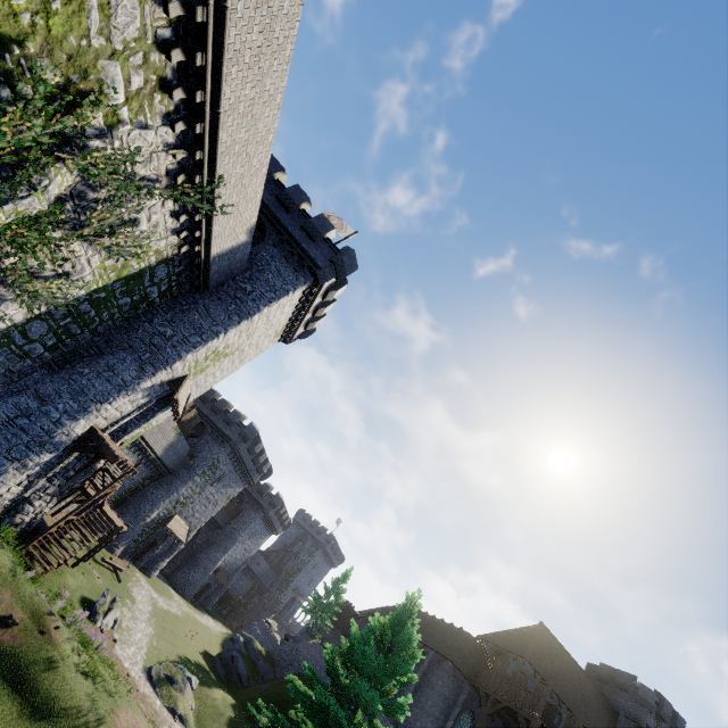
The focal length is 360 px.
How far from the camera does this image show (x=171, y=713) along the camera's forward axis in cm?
2072

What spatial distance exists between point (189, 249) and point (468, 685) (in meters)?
37.0

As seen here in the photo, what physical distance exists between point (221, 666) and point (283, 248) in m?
40.5

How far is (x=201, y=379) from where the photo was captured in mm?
23734

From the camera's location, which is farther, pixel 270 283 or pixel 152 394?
pixel 270 283

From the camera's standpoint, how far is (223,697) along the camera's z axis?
90.6 ft

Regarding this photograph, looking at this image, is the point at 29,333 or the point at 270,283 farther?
the point at 270,283

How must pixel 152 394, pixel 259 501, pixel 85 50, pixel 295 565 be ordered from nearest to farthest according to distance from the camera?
pixel 85 50 < pixel 152 394 < pixel 259 501 < pixel 295 565

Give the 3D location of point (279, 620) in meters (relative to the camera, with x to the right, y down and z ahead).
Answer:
(-16.63, 50.34, 71.44)

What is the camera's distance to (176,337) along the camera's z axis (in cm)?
1842

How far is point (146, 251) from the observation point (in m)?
14.3

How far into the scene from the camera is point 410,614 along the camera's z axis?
16.4 m

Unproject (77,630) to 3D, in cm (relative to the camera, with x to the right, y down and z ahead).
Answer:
(-1183, 1103, 1505)

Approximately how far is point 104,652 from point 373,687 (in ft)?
39.8

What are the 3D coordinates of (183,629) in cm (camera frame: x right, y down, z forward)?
(-1794, 2643, 3622)

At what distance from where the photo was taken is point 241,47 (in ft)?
32.0

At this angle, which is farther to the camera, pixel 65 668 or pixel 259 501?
pixel 259 501

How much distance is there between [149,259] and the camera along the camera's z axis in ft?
49.7

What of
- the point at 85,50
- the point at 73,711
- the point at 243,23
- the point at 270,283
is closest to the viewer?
the point at 85,50

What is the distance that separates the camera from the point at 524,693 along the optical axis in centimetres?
2544

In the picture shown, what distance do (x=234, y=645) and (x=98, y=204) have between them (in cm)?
4418

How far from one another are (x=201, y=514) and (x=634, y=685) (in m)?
52.1

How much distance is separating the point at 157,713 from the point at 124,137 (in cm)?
2675
